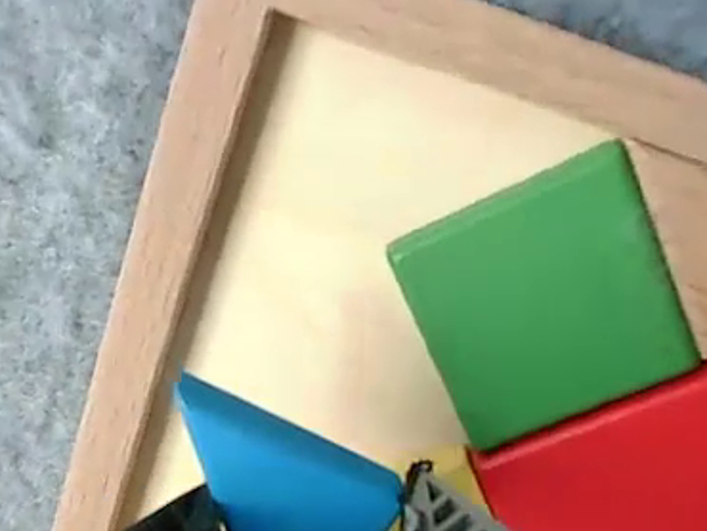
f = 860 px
- teleop here, will the green square at (541,297) fit between the pads at 0.02 m open? Reply YES or NO.
- NO
- Give me the range from the camera to the green square at (541,297). Answer in m. Tell me briefly.
- Roughly 0.13 m from the viewpoint.
- The big red triangle at (675,499) from the small light-blue triangle at (278,478), distance? Answer in m. Tell me briefly.
- roughly 0.06 m
